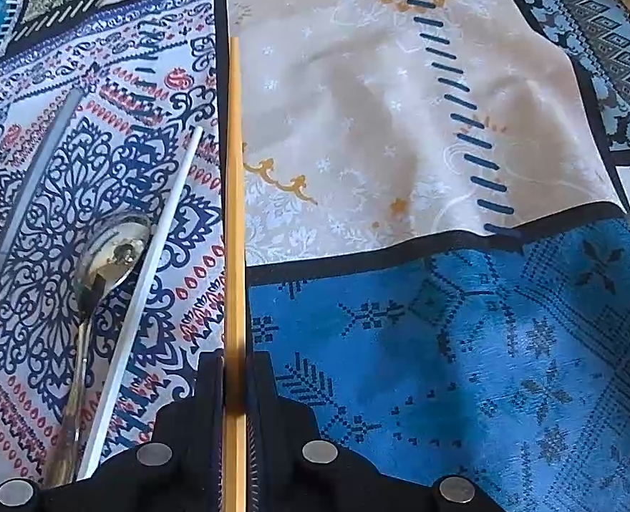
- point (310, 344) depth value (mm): 149
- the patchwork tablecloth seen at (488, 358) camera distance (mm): 137
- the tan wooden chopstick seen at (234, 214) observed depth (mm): 137
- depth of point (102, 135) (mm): 193
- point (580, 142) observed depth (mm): 159
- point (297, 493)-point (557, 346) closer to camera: point (297, 493)
